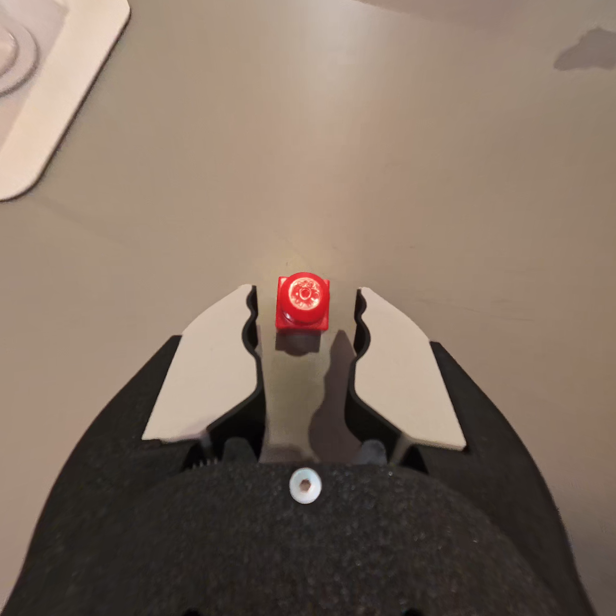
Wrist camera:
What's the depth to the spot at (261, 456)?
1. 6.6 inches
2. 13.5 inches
1

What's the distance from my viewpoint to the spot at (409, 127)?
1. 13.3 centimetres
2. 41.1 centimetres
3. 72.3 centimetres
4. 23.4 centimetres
4

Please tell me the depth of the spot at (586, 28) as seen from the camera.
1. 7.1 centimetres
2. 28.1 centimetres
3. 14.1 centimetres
2

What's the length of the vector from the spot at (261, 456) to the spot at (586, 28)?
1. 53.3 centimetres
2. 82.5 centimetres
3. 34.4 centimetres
1

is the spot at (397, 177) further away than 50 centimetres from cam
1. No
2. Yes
1

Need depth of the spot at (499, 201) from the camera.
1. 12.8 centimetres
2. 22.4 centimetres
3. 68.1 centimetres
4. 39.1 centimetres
2

